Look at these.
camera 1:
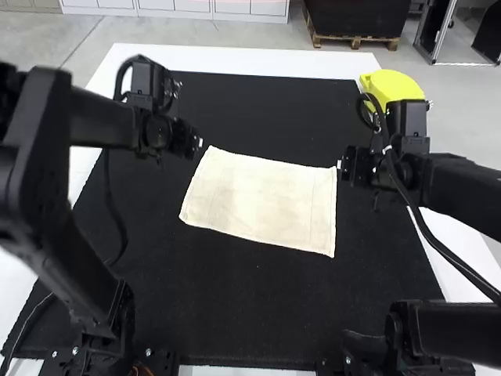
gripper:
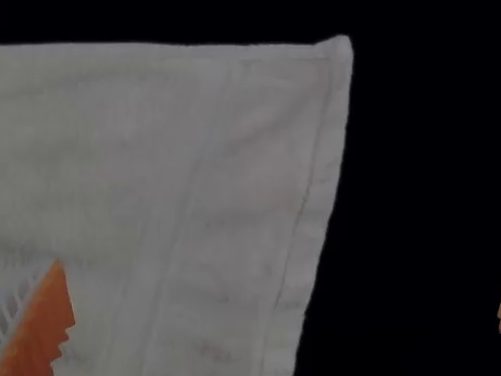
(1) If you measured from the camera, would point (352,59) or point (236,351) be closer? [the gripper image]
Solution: Point (236,351)
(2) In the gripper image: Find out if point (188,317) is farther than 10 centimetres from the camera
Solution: Yes
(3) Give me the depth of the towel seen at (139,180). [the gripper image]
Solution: ~30.4 centimetres
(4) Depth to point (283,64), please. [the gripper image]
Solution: ~32.0 centimetres
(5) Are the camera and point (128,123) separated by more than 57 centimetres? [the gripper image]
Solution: No
